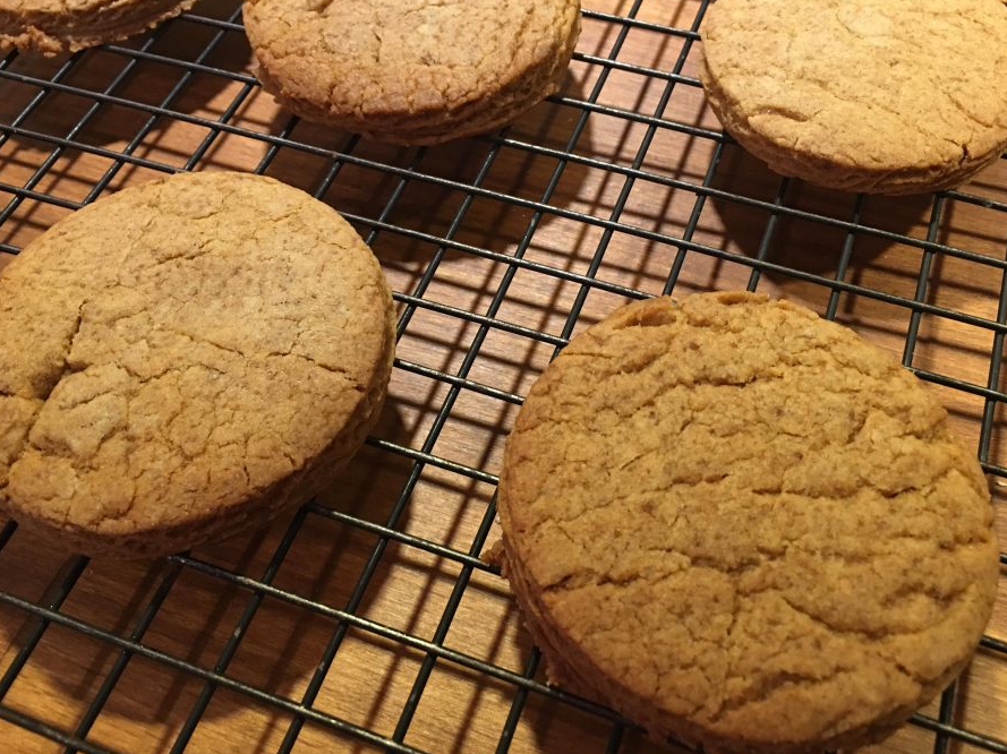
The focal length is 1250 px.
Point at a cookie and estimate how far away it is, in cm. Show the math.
Location: (742, 527)
Edges: (520, 411), (972, 644)
Size in the image = √((972 - 520)² + (644 - 411)²) = 509 px
Physical size ≈ 7.2 cm
Distance from the camera = focal length · physical size / size in the image = 1250 · 7.2 / 509 = 17.7 cm
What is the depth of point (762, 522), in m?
0.177
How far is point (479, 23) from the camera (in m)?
0.230
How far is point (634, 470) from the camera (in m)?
0.181
